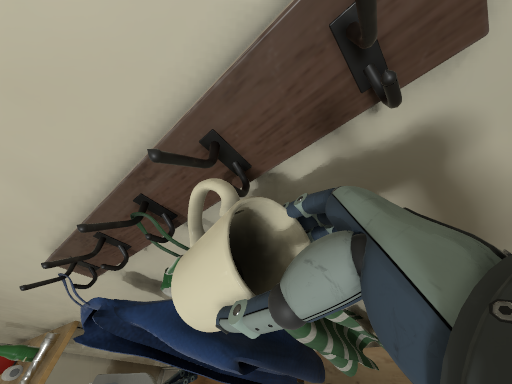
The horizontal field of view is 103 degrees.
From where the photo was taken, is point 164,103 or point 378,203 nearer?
point 378,203

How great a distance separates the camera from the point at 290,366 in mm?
587

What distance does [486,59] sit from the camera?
0.164 m

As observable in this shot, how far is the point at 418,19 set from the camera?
0.134 m

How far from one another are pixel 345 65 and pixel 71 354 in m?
2.525

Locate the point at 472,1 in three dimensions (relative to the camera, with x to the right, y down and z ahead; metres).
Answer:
(0.135, -0.118, 0.127)

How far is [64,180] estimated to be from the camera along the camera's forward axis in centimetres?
28.1

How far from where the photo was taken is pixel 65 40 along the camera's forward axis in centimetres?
16.8

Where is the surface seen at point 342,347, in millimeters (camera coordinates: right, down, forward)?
(230, 413, 543)

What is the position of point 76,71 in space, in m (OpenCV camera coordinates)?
(-0.162, -0.109, 0.184)

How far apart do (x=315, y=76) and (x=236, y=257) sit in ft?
0.593

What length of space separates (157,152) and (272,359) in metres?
0.637

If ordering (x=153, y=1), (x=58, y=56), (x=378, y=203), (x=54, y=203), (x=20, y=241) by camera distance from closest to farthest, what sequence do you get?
(x=378, y=203), (x=153, y=1), (x=58, y=56), (x=54, y=203), (x=20, y=241)

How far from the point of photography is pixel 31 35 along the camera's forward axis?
167 mm

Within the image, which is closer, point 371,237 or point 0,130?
point 371,237

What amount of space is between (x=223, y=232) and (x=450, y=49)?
0.201 metres

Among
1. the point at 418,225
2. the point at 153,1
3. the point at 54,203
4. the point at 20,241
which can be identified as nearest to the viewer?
the point at 418,225

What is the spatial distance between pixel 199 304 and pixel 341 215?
0.355ft

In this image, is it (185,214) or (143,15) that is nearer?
(143,15)

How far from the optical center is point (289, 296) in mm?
81

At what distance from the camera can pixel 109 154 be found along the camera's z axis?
24.7 cm

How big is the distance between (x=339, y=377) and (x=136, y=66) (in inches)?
44.94

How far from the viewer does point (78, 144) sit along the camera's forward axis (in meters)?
0.239
